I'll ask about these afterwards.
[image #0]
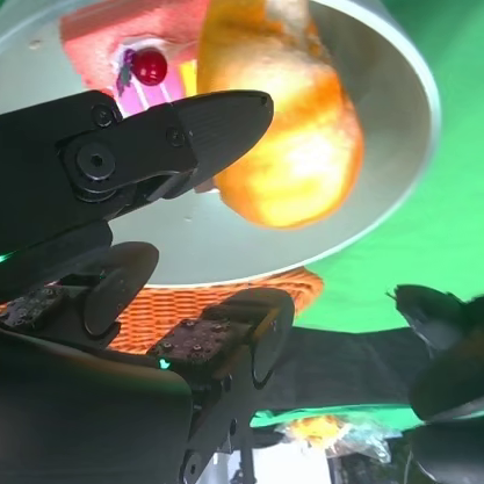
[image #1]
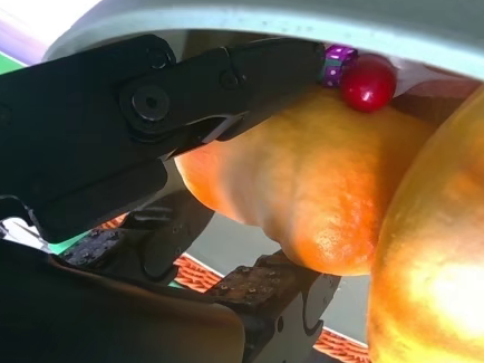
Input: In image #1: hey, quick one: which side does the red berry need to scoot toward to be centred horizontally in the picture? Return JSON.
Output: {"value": "left"}
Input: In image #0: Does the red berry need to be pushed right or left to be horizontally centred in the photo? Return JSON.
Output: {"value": "right"}
